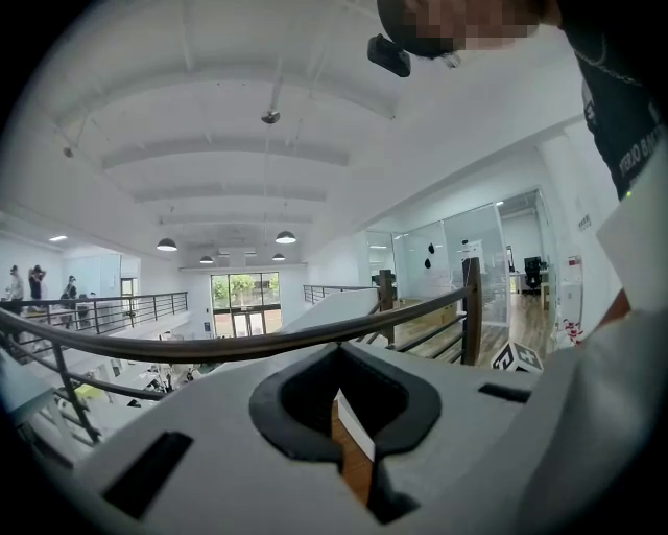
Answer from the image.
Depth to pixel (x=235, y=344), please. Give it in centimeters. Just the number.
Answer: 45.4
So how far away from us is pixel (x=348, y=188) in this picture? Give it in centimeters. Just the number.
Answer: 350.1
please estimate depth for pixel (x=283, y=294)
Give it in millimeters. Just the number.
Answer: 6863
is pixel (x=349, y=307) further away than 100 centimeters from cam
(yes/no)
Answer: Yes.
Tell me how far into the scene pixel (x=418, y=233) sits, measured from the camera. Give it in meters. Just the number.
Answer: 4.184
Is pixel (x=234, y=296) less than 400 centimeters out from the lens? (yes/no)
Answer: No.
